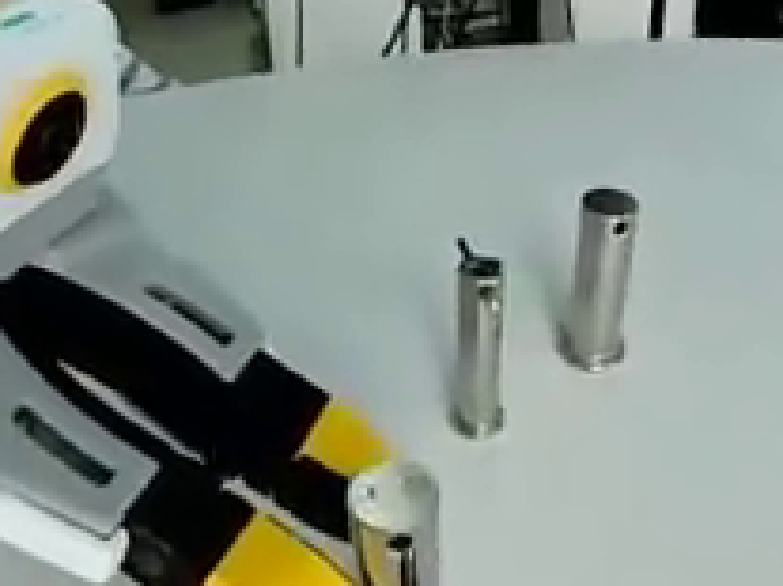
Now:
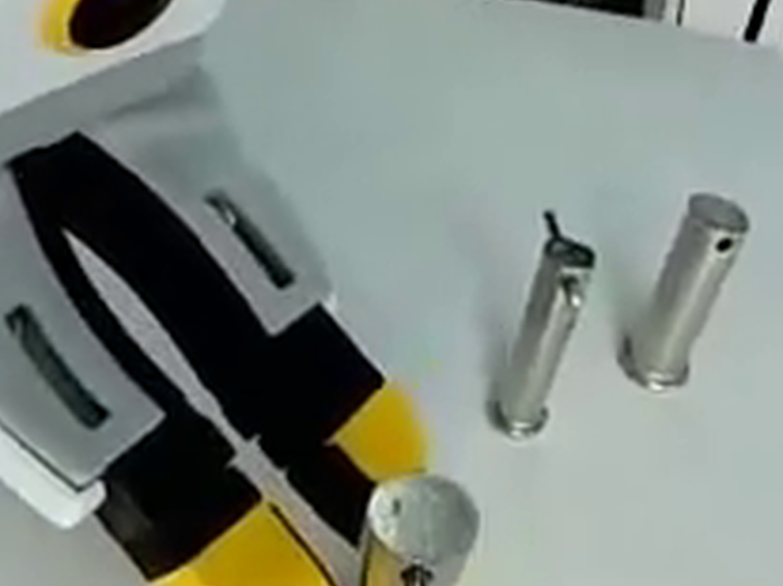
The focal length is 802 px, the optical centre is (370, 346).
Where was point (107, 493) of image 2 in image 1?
[130, 537]
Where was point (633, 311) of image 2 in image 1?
[563, 307]
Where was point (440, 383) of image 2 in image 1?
[392, 399]
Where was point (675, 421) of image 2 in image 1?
[617, 395]
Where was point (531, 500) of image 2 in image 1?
[496, 494]
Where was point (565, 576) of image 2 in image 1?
[546, 544]
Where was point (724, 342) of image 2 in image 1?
[650, 314]
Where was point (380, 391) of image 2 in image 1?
[329, 405]
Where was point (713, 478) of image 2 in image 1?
[664, 433]
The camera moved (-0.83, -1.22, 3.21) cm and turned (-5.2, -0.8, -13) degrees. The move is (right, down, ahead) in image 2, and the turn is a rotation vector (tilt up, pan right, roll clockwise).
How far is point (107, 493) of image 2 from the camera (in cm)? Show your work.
Match in image 1: (130, 537)
Lens distortion: too large to triangulate
Depth by eye ≈ 12.1 cm
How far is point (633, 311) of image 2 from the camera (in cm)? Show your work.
Match in image 1: (563, 307)
Lens distortion: too large to triangulate
Depth by eye ≈ 28.2 cm
